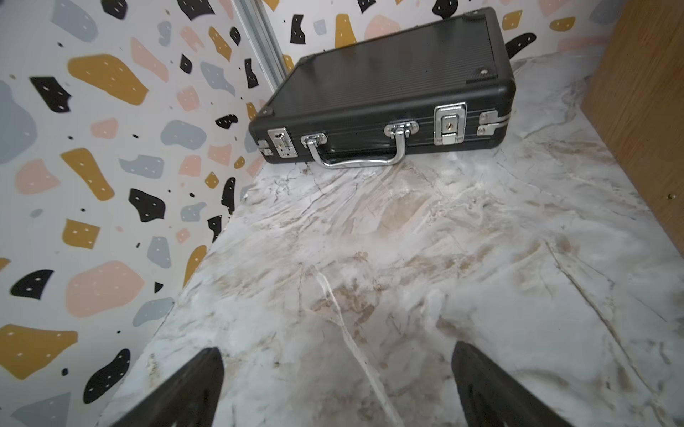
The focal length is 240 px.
Looking down the gripper's axis, how far ahead of the tips is the black case near (x=364, y=86)? No need to be exact.
Answer:
263 mm
What lateral offset separates the black case near (x=364, y=86) from the gripper's fingertips? No need to be exact.
Answer:
right: 32 mm
